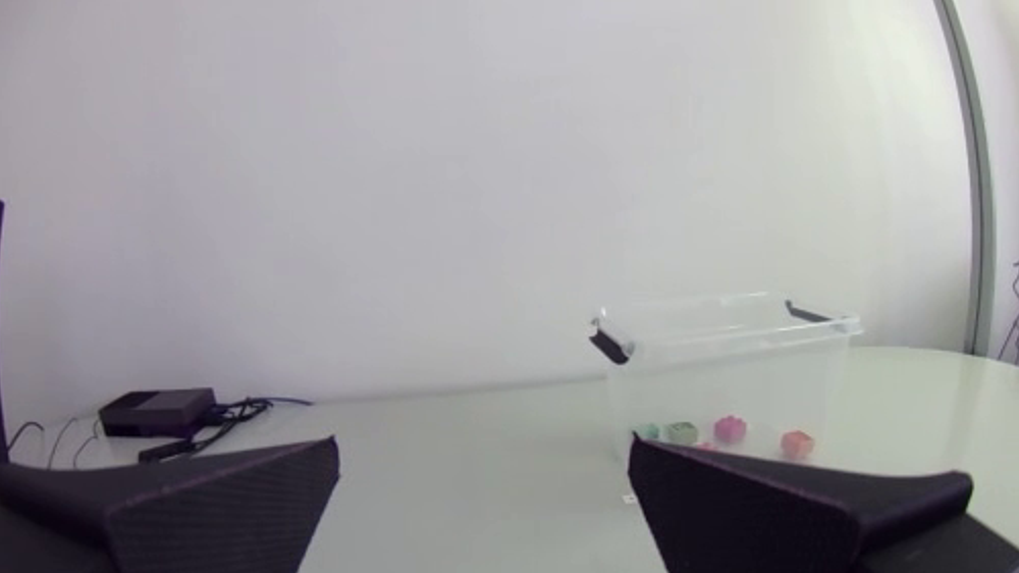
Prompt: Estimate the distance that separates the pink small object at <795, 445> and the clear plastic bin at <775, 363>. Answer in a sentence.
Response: That's roughly 14.1 cm.

